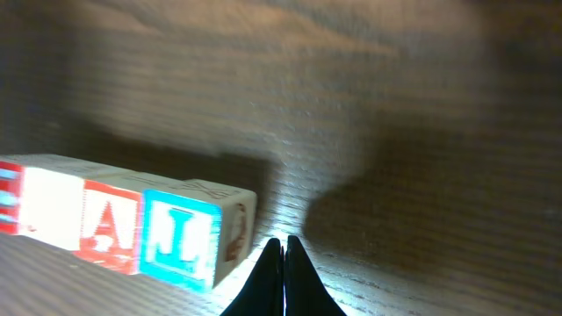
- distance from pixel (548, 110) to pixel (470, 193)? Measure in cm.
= 3.4
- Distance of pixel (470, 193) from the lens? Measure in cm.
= 9.4
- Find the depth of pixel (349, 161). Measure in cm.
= 10.5
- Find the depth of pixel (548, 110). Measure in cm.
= 8.7
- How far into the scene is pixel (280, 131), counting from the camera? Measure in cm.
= 11.3
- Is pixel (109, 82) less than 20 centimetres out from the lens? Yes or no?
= Yes.
